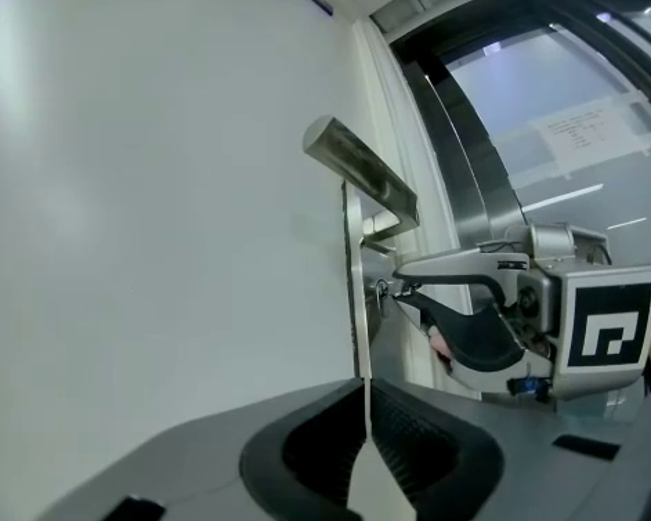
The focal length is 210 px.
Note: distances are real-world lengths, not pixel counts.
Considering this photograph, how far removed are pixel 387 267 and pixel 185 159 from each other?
194 millimetres

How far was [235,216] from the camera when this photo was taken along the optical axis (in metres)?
0.13

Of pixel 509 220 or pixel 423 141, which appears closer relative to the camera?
pixel 423 141

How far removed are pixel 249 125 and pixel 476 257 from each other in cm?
20.9

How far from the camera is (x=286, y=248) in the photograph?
0.501 ft

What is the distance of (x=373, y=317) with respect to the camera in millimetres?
178

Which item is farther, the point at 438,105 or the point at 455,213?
the point at 438,105

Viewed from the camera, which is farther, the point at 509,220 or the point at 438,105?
the point at 438,105

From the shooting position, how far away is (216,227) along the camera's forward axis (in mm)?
122

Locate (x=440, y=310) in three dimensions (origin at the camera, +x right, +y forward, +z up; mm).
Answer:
(91, 147, -40)

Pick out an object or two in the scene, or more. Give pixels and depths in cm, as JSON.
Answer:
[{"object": "key", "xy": [380, 289], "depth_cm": 19.5}]

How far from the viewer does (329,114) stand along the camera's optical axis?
0.25 meters

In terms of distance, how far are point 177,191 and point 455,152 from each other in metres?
0.71

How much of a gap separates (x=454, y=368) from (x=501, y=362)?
3.2 cm

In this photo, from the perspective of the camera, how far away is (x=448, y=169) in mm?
536

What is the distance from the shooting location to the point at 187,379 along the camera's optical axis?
0.288 ft

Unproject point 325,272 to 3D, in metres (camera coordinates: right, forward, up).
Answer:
(0.000, 0.171, -0.010)

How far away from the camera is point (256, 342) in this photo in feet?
0.39
